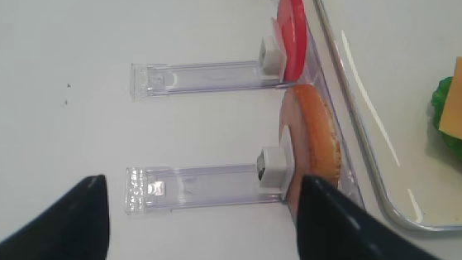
How far ahead of the fingertips, along the approach axis, is the cheese slice at pixel (451, 123) (m)? No need to be exact. -> 0.18 m
Which way is the cheese slice at pixel (451, 123) from the fingertips, left or right, and how far (m)? No need to be exact. -> 0.19 m to the right
